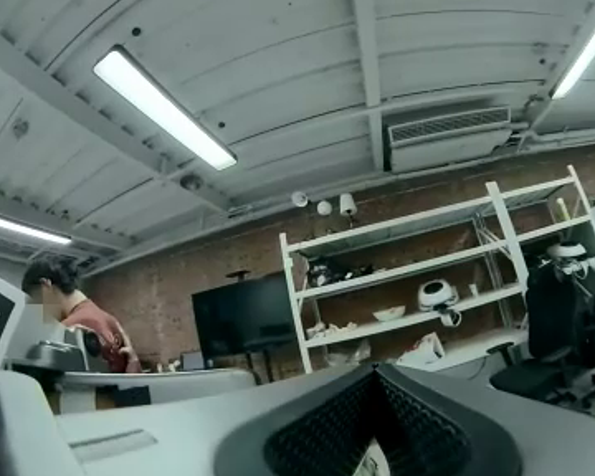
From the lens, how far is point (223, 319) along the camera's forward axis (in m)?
2.513

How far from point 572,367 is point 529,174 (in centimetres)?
240.1

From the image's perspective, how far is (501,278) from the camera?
1.954 m

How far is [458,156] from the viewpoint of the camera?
2.243m

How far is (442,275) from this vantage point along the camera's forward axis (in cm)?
223.5

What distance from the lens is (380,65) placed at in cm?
158.1

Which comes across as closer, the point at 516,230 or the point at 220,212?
the point at 516,230

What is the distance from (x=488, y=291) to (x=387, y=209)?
141.6 centimetres

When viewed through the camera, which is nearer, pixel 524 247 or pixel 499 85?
pixel 499 85

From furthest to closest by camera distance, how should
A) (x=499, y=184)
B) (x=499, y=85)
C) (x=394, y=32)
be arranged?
(x=499, y=184) → (x=499, y=85) → (x=394, y=32)

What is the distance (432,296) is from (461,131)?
1.569 metres

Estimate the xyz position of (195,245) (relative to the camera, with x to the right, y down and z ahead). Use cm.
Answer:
(-134.2, 9.4, 337.6)

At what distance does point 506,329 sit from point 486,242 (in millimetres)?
936

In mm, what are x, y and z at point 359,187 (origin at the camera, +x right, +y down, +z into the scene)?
(676, -575, 2713)

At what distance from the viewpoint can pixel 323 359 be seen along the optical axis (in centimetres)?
243.3

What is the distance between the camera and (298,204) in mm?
2289

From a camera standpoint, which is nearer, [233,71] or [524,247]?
[233,71]

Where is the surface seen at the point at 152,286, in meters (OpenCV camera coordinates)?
(-2.062, 0.659, 3.498)

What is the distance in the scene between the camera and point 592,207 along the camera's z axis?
1331 mm

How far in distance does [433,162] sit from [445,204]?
0.489 meters

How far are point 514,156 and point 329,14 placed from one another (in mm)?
2648

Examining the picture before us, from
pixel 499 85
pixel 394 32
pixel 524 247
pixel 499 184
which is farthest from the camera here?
pixel 499 184

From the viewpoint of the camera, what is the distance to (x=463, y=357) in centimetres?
151.4
